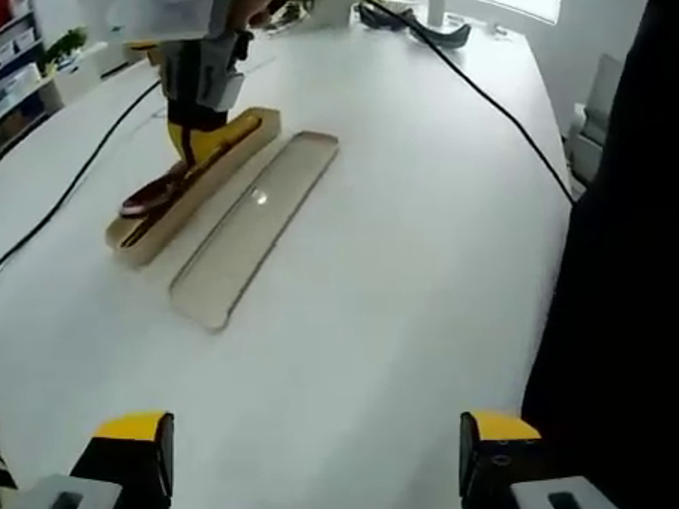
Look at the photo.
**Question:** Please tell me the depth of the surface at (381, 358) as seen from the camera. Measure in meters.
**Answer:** ~0.189 meters

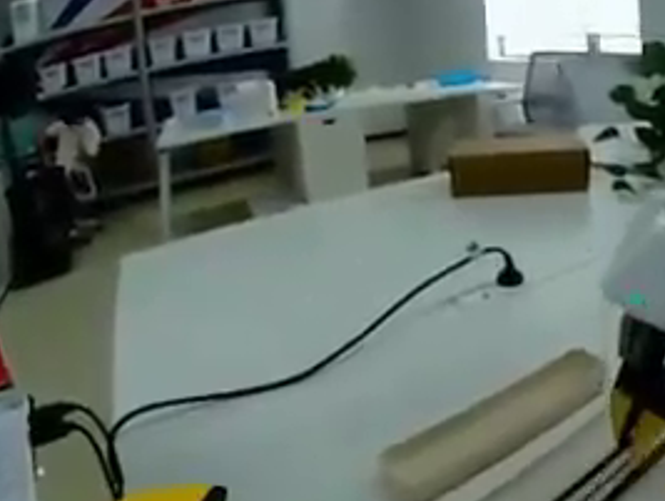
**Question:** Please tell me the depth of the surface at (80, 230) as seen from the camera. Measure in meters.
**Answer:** ~4.044 meters

